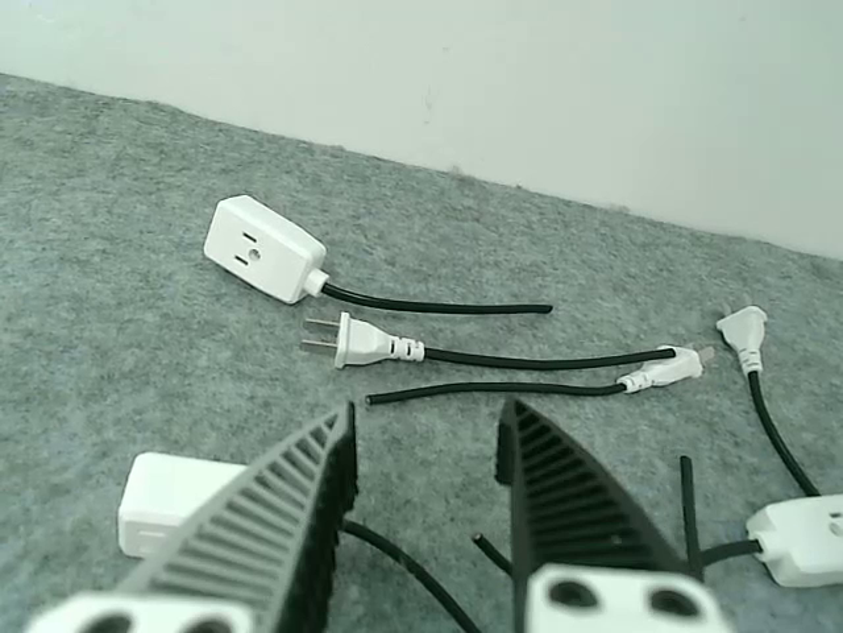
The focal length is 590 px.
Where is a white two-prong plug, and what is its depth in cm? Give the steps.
Location: (361, 343)
Edges: (360, 320), (364, 364)
Apparent size = √((364 - 360)² + (364 - 320)²) = 44 px
True size ≈ 1.9 cm
Depth = focal length × true size / apparent size = 590 × 1.9 / 44 = 25.5 cm
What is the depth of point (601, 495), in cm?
9.7
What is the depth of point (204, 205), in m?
0.31
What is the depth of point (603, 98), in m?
0.37
